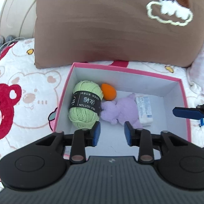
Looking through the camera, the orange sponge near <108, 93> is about thirty-two centimetres away.
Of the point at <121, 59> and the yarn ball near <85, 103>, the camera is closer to the yarn ball near <85, 103>.
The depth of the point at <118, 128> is thirty-one centimetres.
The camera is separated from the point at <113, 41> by thirty-two centimetres.
